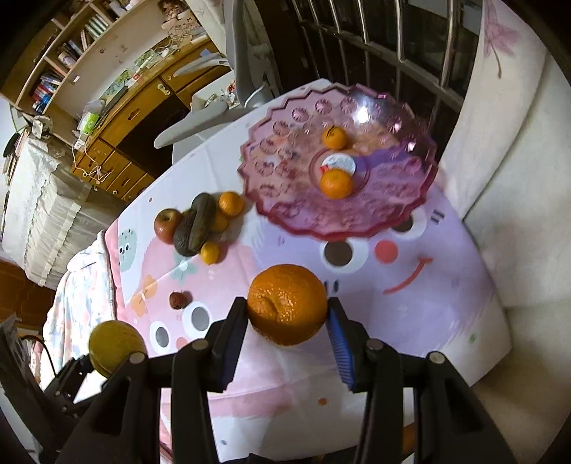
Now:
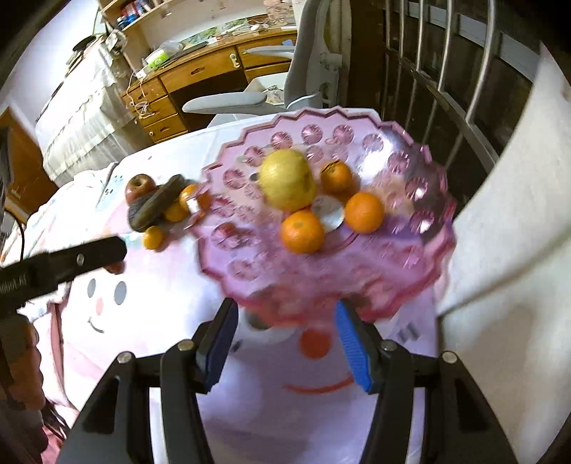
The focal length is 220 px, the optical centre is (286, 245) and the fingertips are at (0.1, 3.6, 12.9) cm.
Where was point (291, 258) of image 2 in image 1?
[336, 204]
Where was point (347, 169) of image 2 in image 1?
[341, 130]
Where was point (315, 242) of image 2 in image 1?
[350, 184]
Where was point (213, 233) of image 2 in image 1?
[277, 210]
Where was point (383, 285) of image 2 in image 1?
[407, 191]
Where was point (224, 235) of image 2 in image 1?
[285, 208]
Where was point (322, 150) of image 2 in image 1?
[313, 124]
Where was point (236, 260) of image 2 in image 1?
[307, 219]
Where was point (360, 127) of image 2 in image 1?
[334, 97]
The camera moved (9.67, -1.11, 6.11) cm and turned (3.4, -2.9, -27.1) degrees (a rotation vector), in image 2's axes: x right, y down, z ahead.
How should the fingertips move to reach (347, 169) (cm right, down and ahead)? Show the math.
In image 1: (341, 130)
Lens distortion: too large to triangulate
Depth by eye ≈ 24.3 cm
Right of the camera ≈ 7.2 cm
Down from the camera ≈ -9.0 cm
Offset = (right, down, depth) − fingertips = (7.2, -9.0, 24.3) − (0.1, 3.6, 12.9) = (7.1, -12.6, 11.4) cm
Between the fingers? no
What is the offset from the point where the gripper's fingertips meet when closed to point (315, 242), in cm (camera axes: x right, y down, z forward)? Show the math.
In image 1: (350, 184)
Lens distortion: too large to triangulate
Depth by eye ≈ 21.7 cm
Right of the camera = (x − centre x) × depth ÷ focal length = (315 − 286) × 21.7 ÷ 220 = 2.9 cm
Down from the camera = (y − centre y) × depth ÷ focal length = (242 − 245) × 21.7 ÷ 220 = -0.3 cm
Offset = (right, down, depth) − fingertips = (2.9, -0.3, 21.7) − (0.1, 3.6, 12.9) = (2.8, -3.9, 8.8) cm
Between the fingers? no
